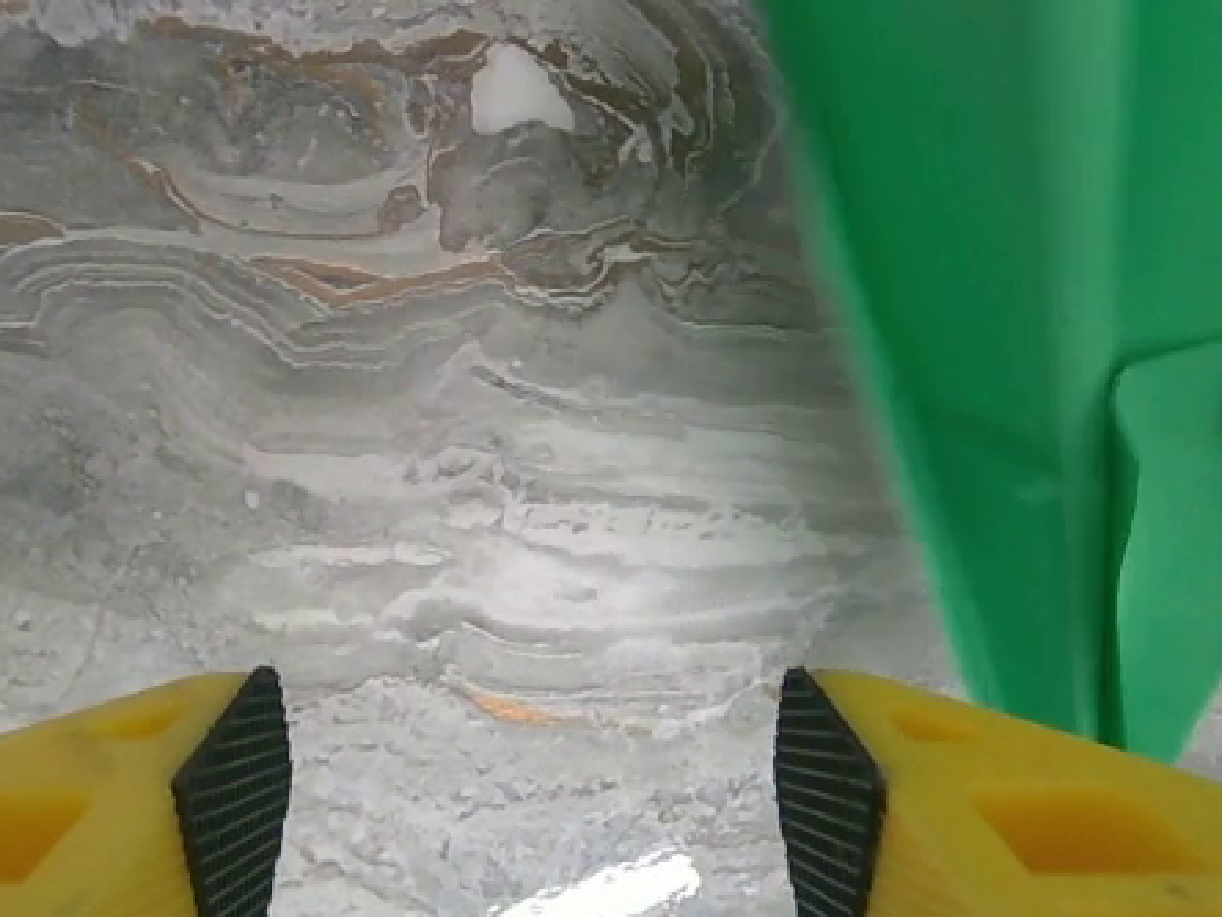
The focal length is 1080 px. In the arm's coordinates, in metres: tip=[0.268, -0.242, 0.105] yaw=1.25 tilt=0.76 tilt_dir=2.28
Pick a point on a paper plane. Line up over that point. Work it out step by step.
Paper plane: pixel (1027, 188)
Spot straight below the gripper: (282, 636)
Gap right in the picture ≈ 0.108 m
Gap up in the picture ≈ 0.073 m
Picture right, in the arm's axes = (cos(yaw), sin(yaw)) = (cos(1.25), sin(1.25)) = (0.315, 0.949)
Picture up, in the arm's axes = (-sin(yaw), cos(yaw)) = (-0.949, 0.315)
Move = gap right × picture right + gap up × picture up = 0.108 × (0.315, 0.949) + 0.073 × (-0.949, 0.315) = (-0.035, 0.125) m
Goal = tip + move = (0.268, -0.242) + (-0.035, 0.125) = (0.233, -0.117) m
Length of the move = √((-0.035)² + 0.125²) = 0.130 m
Lined up before moving (within 0.02 m)? 0.130 ≥ 0.02, so no
